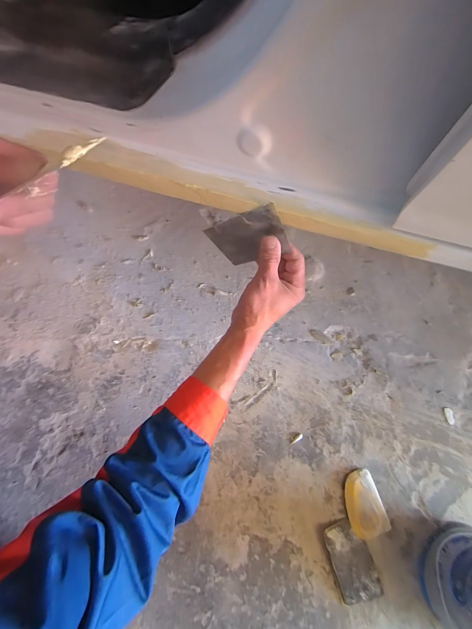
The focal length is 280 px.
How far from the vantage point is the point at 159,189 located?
0.346 metres

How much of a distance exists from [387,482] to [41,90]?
768 millimetres

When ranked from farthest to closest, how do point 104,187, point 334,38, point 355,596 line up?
point 104,187
point 355,596
point 334,38

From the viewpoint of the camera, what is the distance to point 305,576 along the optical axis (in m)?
0.465

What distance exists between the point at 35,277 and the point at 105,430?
0.385m

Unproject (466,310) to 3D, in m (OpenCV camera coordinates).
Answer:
(0.494, -0.009, 0.601)

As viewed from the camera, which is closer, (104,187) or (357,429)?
(357,429)

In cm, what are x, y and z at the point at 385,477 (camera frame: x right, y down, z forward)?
(27.1, 29.5, 50.7)

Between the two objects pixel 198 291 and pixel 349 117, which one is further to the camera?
pixel 198 291

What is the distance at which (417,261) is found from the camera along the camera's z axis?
629 mm

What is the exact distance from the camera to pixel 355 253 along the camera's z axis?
63.9 cm

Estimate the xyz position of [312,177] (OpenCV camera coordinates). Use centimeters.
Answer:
(8.1, -14.6, 29.7)

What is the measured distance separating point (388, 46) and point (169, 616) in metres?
0.746

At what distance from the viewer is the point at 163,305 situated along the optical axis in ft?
2.024

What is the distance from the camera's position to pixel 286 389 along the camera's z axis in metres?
0.560

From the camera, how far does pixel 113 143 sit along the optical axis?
331mm

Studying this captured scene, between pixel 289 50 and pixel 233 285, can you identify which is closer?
pixel 289 50

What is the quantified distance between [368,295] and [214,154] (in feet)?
1.500

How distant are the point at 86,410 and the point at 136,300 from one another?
242mm

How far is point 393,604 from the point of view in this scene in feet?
1.489

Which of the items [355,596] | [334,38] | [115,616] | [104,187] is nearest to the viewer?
[334,38]

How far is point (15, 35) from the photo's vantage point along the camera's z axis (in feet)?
1.080

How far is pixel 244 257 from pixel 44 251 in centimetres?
53.0
